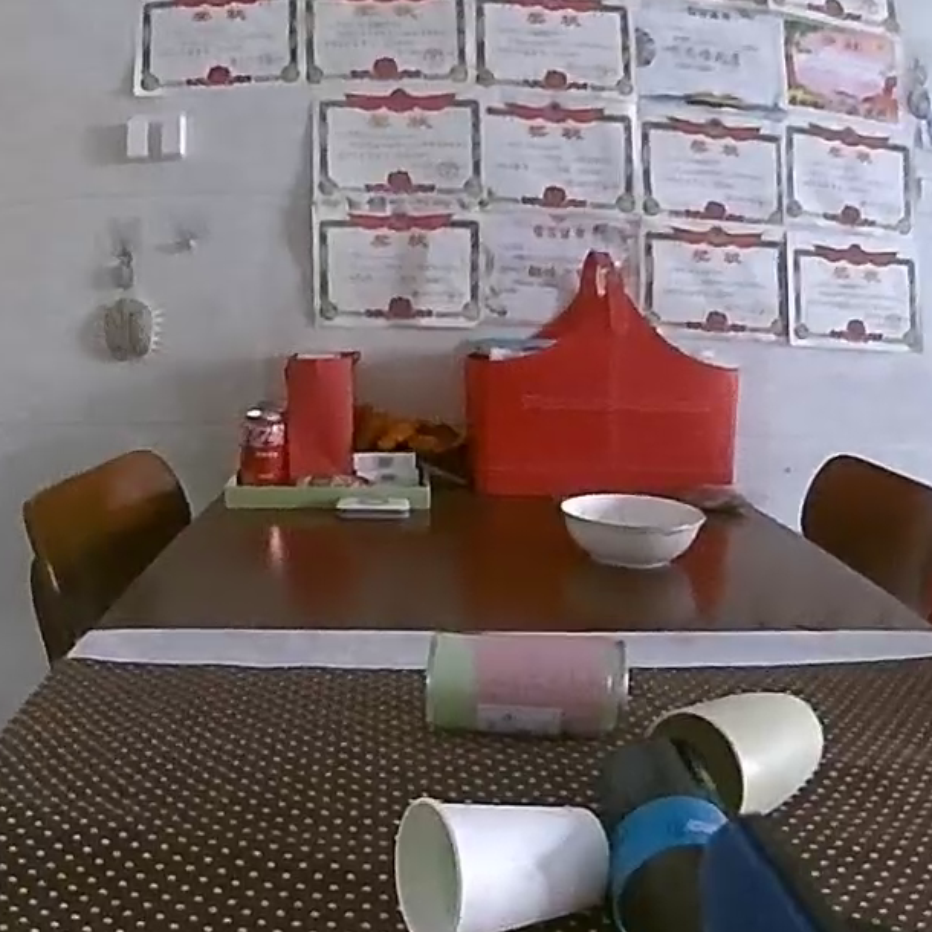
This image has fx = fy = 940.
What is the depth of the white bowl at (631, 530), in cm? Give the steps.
Actual size: about 14.9 cm
Opposite edges: (567, 528), (696, 534)
Size in the image = sqrt((696 - 567)^2 + (534 - 528)^2) = 129 px
Distance from the camera = focal length * actual size / size in the image = 940 * 14.9 / 129 = 108.6 cm
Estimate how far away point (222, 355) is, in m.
1.575
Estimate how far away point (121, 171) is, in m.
1.494
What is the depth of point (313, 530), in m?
1.204
